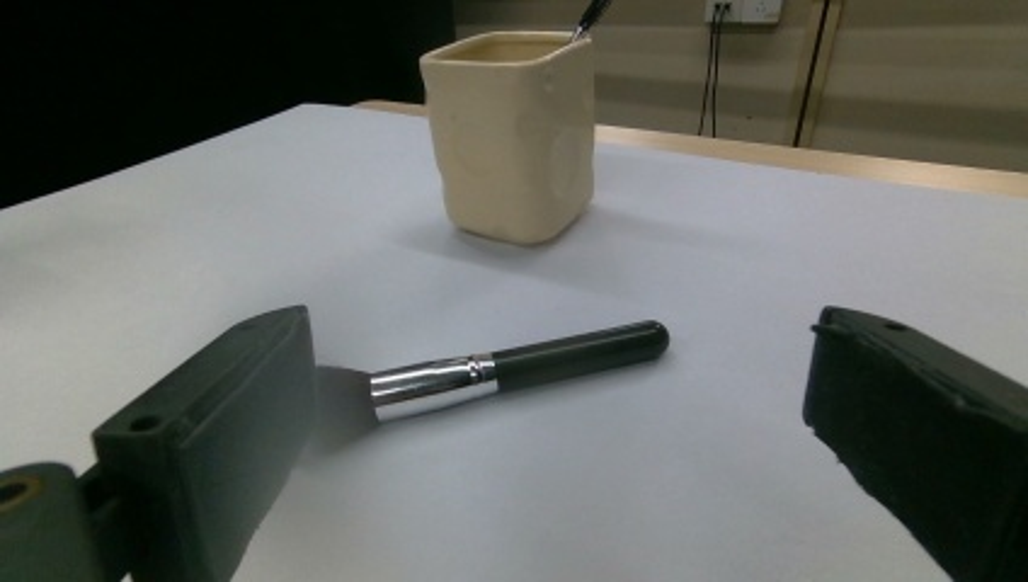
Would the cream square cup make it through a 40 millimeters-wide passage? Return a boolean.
false
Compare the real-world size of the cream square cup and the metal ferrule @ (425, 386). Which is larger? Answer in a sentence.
It's the cream square cup.
